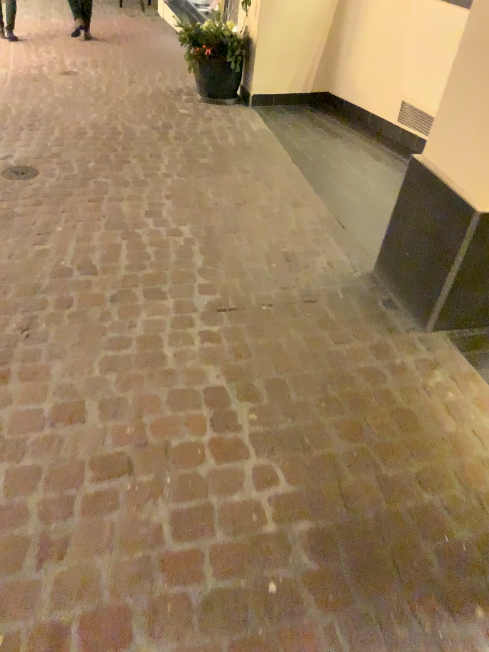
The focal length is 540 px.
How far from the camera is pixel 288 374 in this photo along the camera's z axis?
70.9 inches

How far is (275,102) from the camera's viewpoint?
4734 millimetres

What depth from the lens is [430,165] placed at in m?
2.00

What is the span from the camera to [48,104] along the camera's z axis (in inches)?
167

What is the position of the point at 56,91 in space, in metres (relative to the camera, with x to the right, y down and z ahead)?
(-1.59, -1.92, 4.59)

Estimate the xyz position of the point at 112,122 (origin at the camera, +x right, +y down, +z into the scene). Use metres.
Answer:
(-0.97, -1.45, 3.99)

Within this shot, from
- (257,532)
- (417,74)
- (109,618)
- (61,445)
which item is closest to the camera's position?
(109,618)

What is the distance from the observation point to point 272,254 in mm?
2500

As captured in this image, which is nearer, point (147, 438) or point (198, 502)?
point (198, 502)

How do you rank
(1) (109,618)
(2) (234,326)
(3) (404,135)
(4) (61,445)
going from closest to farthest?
(1) (109,618)
(4) (61,445)
(2) (234,326)
(3) (404,135)

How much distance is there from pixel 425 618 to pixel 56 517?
87 centimetres

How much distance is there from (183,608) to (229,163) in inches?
111

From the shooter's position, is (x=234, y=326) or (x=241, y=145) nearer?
(x=234, y=326)

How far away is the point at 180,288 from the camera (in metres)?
2.20

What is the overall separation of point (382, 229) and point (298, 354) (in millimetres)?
1198

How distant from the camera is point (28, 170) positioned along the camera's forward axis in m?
3.12

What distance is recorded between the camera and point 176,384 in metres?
1.72

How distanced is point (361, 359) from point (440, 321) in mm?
390

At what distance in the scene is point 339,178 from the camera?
10.9 ft

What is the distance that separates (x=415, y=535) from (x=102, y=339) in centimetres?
116

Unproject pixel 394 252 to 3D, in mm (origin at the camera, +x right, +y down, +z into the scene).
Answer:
(622, -275, 2234)

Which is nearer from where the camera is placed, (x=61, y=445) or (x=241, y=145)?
(x=61, y=445)

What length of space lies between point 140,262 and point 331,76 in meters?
3.13
